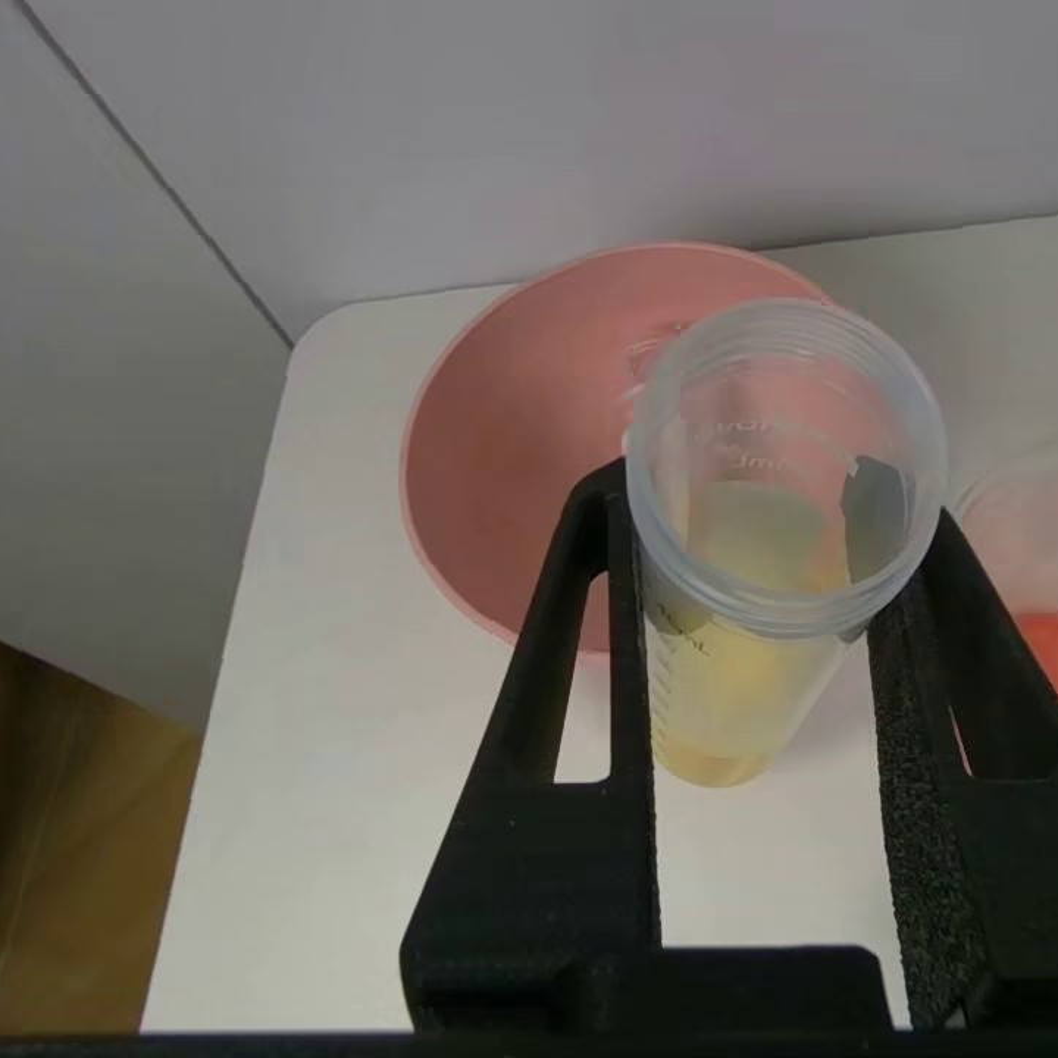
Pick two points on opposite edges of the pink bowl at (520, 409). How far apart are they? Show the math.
Physical size ≈ 14.1 cm
Opposite edges: (420, 560), (709, 244)
Size in pixels = √((709 − 420)² + (560 − 244)²) = 428 px
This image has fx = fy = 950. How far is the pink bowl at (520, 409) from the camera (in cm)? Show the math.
Distance from the camera = focal length × physical size ÷ size in pixels = 950 × 14.1 ÷ 428 = 31.3 cm
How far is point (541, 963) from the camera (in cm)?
6.7
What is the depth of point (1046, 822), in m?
0.07
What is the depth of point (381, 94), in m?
0.34
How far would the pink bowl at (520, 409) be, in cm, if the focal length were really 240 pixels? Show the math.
Distance from the camera = focal length × physical size ÷ size in pixels = 240 × 14.1 ÷ 428 = 7.9 cm
